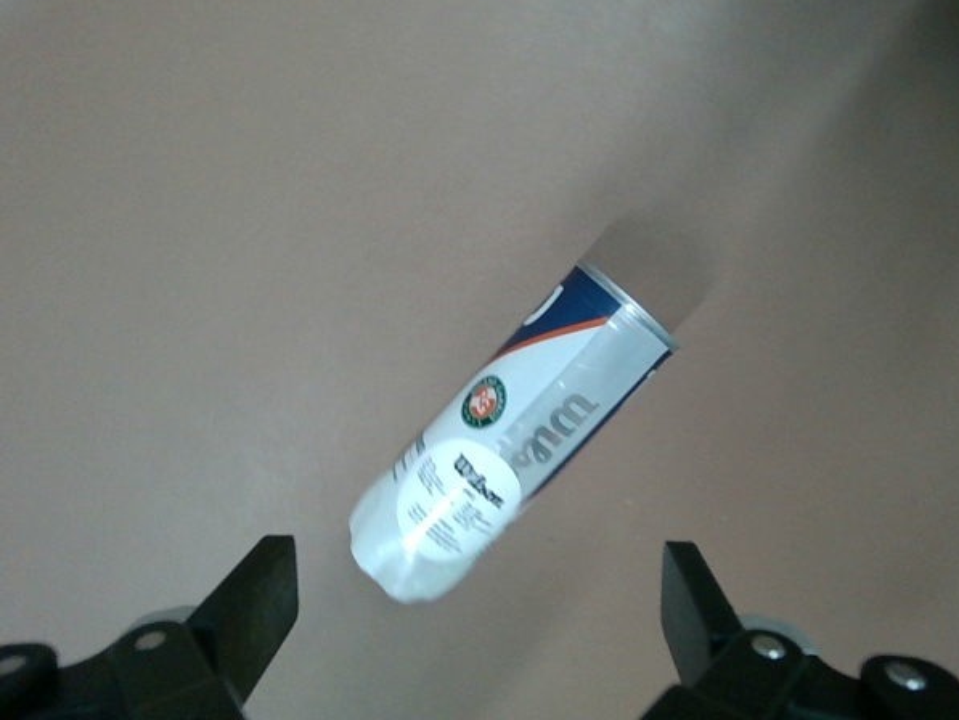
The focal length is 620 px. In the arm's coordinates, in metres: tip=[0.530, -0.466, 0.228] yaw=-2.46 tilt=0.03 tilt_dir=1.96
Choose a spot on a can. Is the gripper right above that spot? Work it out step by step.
Can: at (506, 457)
Where the gripper would land: (501, 425)
Offset right in the image ≈ 0.003 m
Offset up in the image ≈ -0.018 m
Image right, in the arm's axes = (cos(yaw), sin(yaw)) = (cos(-2.46), sin(-2.46)) = (-0.777, -0.630)
Image up, in the arm's axes = (-sin(yaw), cos(yaw)) = (0.630, -0.777)
Move = offset right * image right + offset up * image up = 0.003 * (-0.777, -0.630) + (-0.018) * (0.630, -0.777) = (-0.014, 0.012) m
Target = tip + move = (0.530, -0.466) + (-0.014, 0.012) = (0.516, -0.454) m
Distance to move = sqrt((-0.014)^2 + 0.012^2) = 0.018 m
Lined up (within 0.02 m)? 0.018 < 0.02, so yes
